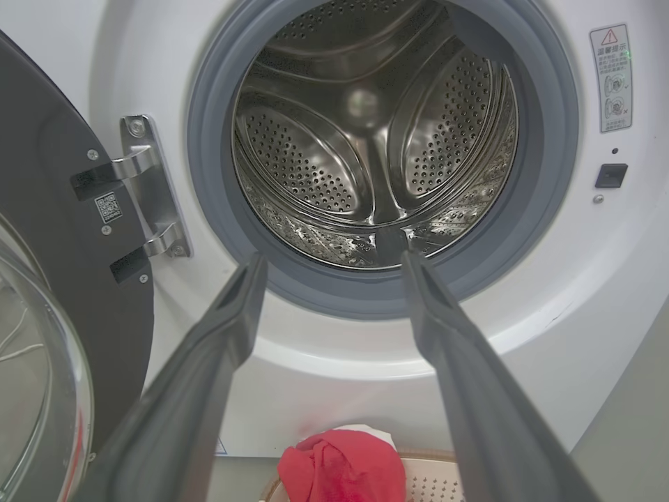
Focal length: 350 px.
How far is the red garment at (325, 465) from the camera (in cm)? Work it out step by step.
Physical size ≈ 15.0 cm
Opposite edges: (278, 465), (403, 465)
Apparent size = 403 - 278 = 125 px
Distance = focal length × physical size / apparent size = 350 × 15.0 / 125 = 42.0 cm
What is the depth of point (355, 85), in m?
0.62
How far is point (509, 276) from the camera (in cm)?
36.3
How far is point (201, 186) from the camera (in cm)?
32.0
